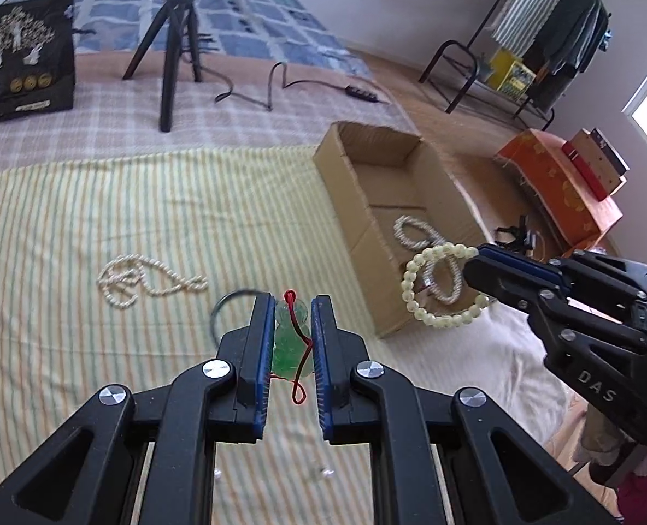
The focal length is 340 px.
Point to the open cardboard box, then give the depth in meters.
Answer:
(346, 159), 0.349 meters

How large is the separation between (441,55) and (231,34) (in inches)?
62.85

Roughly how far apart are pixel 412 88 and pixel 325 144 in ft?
5.44

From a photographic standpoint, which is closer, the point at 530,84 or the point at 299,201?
the point at 299,201

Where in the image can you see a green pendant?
(288,348)

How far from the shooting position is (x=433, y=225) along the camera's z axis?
1.497 ft

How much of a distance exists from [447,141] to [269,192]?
4.572 feet

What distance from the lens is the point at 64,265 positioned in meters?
0.23

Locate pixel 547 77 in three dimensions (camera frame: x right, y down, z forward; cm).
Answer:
(169.5, -125.9, 177.8)

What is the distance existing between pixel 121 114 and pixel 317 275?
31.1 cm

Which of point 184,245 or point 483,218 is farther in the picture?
point 483,218

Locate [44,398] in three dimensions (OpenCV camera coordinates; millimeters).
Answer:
(-198, 110, 170)

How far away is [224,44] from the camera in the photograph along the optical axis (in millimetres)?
553

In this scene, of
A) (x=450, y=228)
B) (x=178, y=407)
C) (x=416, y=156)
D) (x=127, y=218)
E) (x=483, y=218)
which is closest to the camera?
(x=178, y=407)

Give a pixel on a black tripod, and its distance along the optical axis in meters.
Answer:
(174,39), 0.298 meters

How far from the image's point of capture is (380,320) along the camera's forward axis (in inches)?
12.87

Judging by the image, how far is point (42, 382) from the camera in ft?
0.57

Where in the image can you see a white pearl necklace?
[147,281]

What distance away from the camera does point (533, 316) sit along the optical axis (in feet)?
0.44

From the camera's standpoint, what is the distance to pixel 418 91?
172.1 centimetres

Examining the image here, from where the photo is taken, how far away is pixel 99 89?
33.6cm

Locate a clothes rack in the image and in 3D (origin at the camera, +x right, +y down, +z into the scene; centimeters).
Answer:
[535, 33], at (144.3, -139.9, 148.3)

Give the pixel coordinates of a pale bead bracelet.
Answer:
[425,290]
